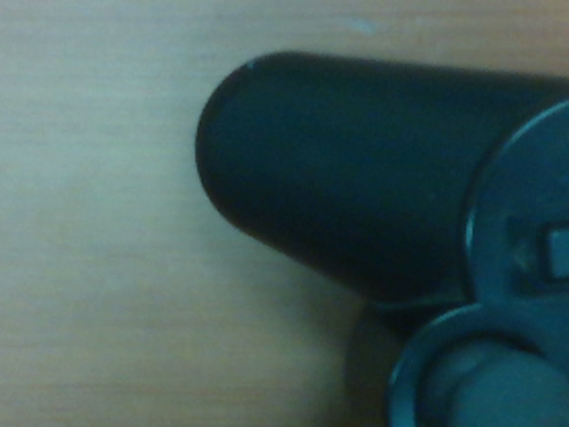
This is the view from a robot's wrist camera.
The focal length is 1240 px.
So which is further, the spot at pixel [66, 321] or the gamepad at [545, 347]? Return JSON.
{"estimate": "spot at pixel [66, 321]"}
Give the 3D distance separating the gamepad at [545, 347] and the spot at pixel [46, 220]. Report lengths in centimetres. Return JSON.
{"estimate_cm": 9.1}
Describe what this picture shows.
A close-up, slightly blurry view shows part of a black game controller, with its rounded grip and a thumbstick, resting on a light wooden surface.
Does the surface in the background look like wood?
Yes, it looks like light-coloured wood.
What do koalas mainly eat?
Eucalyptus leaves
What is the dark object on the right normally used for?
Playing video games
